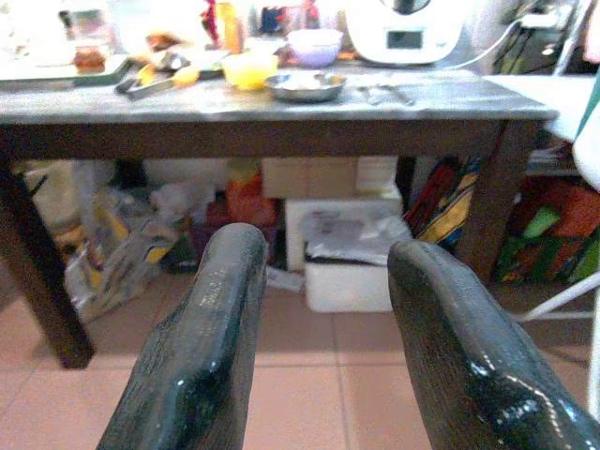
**Question:** Give your best guess for how wide the yellow bowl is. In m, please. No need to be exact. Leave out the unit.
**Answer:** 0.10

